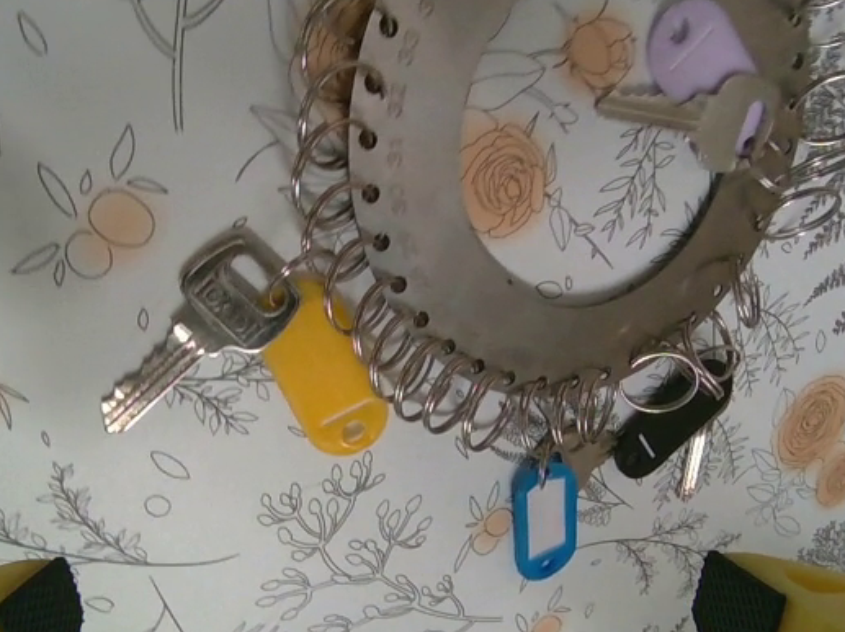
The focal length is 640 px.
Input: Under the rule 'ignore the blue tag at (x=538, y=559) unless it is the nearer of it and the silver key at (x=226, y=317) to the lens', is the blue tag at (x=538, y=559) ignored?
A. no B. yes
Output: B
Input: From the camera's perspective, is 'to the left of the yellow-tagged key at (x=321, y=374)' a wrong description of where the blue tag at (x=538, y=559) is?
A. no B. yes
Output: B
Input: If the silver key at (x=226, y=317) gets picked up only if it is not closer to the camera than the blue tag at (x=538, y=559), does the silver key at (x=226, y=317) get picked up?
A. yes B. no
Output: B
Input: If I crop the image to keep only what lies right of the gripper, will the blue tag at (x=538, y=559) still be in the crop?
A. no B. yes
Output: B
